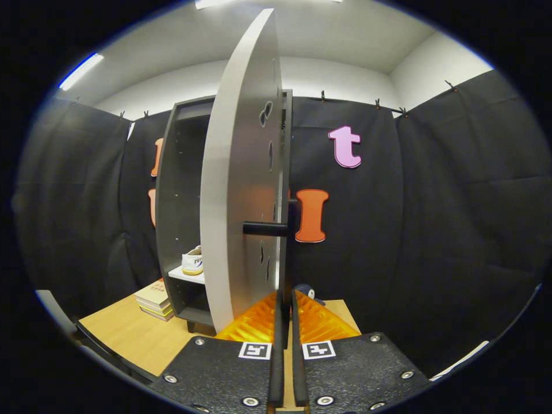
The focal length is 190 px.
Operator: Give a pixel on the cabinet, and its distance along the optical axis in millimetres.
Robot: [179, 190], 564 millimetres
